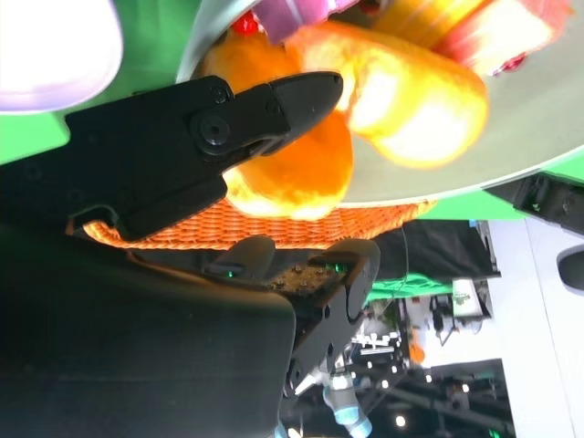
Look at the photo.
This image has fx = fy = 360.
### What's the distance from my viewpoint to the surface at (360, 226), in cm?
42.7 cm

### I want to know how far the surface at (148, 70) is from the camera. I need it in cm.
24.1 cm

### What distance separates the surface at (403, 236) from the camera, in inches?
38.3 in

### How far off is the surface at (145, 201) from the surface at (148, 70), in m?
0.211 m

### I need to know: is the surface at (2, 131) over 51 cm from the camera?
no

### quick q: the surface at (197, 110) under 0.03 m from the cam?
no

